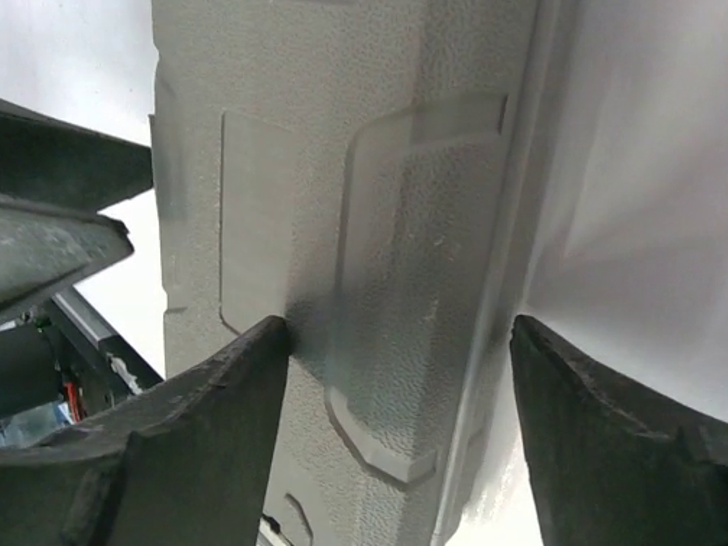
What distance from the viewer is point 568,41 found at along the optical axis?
129 millimetres

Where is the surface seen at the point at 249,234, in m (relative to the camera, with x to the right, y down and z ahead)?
(-0.031, -0.011, 0.158)

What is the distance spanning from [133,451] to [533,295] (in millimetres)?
112

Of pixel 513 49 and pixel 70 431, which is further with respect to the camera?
pixel 513 49

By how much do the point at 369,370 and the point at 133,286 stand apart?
25.0 centimetres

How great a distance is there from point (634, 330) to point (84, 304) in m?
0.392

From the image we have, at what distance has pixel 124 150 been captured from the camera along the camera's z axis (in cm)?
21.4

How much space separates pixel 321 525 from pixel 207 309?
7.4cm

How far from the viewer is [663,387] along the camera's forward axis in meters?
0.132

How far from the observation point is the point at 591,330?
14.2cm

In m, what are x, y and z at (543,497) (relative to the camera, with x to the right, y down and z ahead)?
(0.036, 0.045, 0.111)

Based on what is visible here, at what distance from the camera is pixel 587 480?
0.085 meters

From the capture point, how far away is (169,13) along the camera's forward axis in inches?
6.37

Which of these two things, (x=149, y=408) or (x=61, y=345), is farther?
(x=61, y=345)

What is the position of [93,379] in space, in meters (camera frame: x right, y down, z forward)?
(-0.187, 0.074, 0.406)

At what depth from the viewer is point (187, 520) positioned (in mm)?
78

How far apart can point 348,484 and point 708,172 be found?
11.6 centimetres

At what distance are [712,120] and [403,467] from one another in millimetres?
106

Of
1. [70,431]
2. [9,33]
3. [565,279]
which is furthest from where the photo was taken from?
[9,33]

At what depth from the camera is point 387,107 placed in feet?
0.370

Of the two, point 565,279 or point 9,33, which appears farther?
point 9,33

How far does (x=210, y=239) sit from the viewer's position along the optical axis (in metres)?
0.173

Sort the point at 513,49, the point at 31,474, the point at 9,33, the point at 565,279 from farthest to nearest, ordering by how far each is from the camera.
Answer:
the point at 9,33 → the point at 565,279 → the point at 513,49 → the point at 31,474
